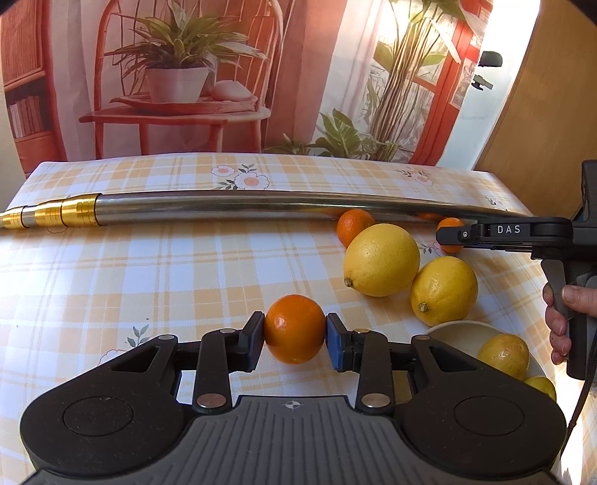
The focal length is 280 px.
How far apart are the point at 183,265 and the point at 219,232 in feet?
0.15

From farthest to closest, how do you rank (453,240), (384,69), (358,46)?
(384,69)
(358,46)
(453,240)

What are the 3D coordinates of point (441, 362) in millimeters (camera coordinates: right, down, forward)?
(51, 38, 81)

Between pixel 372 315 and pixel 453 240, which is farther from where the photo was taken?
pixel 453 240

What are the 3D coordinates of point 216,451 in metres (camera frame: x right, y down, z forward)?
(-0.015, 0.038, 0.042)

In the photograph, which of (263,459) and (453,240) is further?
(453,240)

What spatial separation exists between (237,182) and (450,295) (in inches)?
9.34

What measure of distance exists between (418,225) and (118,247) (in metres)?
0.31

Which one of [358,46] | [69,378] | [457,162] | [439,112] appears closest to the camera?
[69,378]

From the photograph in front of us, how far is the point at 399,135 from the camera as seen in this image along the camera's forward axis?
2.119ft

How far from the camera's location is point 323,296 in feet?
0.69

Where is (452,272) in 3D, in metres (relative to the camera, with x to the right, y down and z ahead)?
(0.119, 0.015, 0.184)

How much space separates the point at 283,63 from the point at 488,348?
0.60 m

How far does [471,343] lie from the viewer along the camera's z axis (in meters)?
0.18

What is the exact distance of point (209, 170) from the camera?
0.31 m

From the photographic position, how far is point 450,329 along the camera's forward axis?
17.7 centimetres

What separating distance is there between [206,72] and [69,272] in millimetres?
500

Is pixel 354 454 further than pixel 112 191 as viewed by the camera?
No

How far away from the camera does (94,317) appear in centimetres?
15.9

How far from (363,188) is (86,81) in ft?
2.08

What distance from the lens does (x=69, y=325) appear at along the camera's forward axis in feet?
0.49

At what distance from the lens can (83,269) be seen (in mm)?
181

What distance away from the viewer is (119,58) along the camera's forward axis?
397 mm
